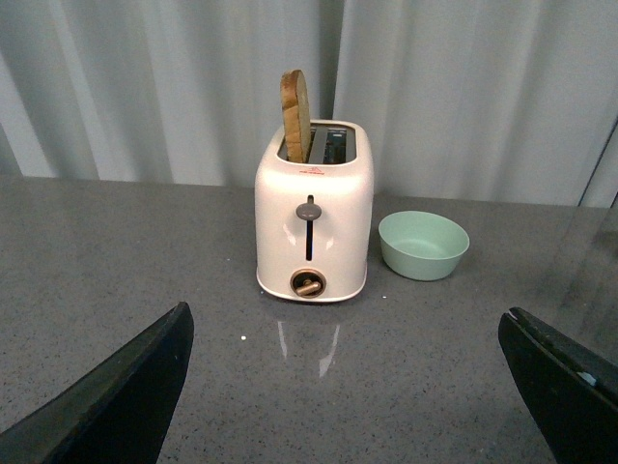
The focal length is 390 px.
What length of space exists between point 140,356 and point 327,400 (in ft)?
0.999

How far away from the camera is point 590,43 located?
0.559 m

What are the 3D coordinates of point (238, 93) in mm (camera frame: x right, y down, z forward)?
(-118, -245, 653)

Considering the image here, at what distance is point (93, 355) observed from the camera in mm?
390

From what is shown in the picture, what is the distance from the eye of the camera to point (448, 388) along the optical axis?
36.3 cm

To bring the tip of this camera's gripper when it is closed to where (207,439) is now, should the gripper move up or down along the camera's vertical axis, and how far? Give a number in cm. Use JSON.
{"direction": "down", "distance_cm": 14.5}

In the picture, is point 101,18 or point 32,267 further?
point 101,18

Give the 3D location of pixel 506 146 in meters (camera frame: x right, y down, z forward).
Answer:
(0.339, -0.156, 0.656)

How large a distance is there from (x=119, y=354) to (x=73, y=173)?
83.3 cm

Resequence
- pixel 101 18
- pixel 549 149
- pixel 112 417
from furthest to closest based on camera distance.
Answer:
pixel 549 149 → pixel 101 18 → pixel 112 417

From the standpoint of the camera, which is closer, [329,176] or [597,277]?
[329,176]

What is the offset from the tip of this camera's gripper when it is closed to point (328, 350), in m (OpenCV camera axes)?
(0.012, 0.096, 0.299)

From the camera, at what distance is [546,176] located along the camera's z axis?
2.221ft

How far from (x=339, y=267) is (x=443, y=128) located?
0.374m

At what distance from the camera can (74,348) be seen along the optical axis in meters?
0.397

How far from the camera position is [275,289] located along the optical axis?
44.3 cm

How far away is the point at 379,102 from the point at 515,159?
258 mm

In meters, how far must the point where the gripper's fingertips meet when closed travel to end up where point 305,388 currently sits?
0.286

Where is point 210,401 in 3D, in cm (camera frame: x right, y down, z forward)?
(-8.9, 14.8, 34.7)

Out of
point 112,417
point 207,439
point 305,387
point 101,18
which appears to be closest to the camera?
point 112,417

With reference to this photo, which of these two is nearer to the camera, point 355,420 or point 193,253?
point 355,420

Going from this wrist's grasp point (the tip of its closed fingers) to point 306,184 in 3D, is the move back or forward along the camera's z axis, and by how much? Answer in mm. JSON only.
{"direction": "forward", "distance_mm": 272}

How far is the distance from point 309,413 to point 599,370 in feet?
0.983

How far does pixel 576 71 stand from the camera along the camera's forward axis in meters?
0.580

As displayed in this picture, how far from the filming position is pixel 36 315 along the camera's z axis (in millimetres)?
439

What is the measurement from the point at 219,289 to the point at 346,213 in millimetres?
200

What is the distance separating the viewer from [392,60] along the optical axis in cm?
59.9
